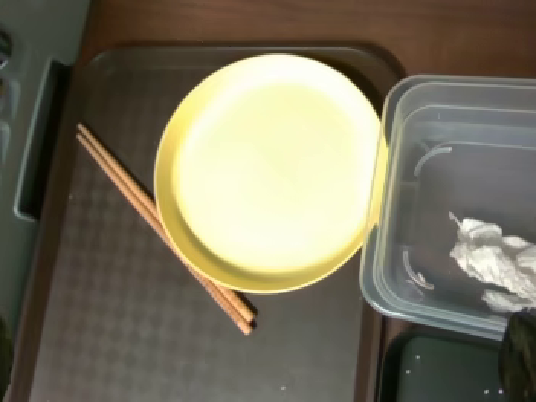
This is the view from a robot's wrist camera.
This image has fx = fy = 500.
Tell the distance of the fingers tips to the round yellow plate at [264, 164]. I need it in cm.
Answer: approx. 30.8 centimetres
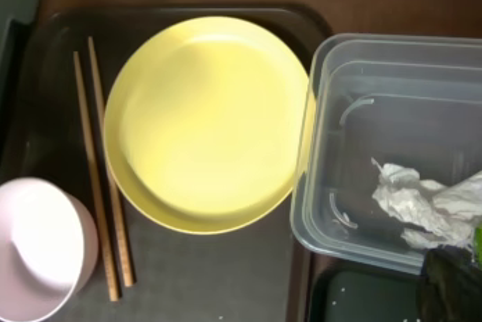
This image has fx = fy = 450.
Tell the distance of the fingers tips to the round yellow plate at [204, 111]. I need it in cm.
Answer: approx. 30.9 centimetres
